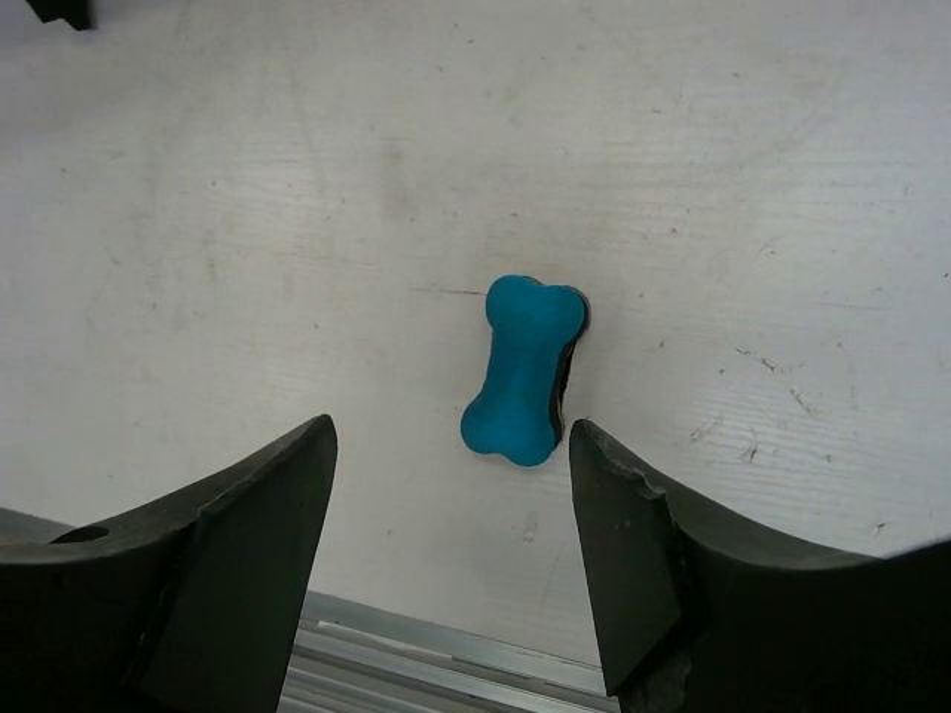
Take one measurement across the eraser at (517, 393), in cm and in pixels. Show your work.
Actual size ≈ 6.9 cm
Endpoints: (503, 456), (543, 284)
Size in pixels = √((543 - 503)² + (456 - 284)²) = 177 px
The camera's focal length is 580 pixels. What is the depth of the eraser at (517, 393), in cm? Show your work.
Distance = focal length × actual size / size in pixels = 580 × 6.9 / 177 = 22.6 cm
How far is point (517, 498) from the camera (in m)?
0.256
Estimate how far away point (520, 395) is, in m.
0.227
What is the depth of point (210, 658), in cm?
8.1
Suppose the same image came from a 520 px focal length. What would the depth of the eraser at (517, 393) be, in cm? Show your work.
Distance = focal length × actual size / size in pixels = 520 × 6.9 / 177 = 20.3 cm
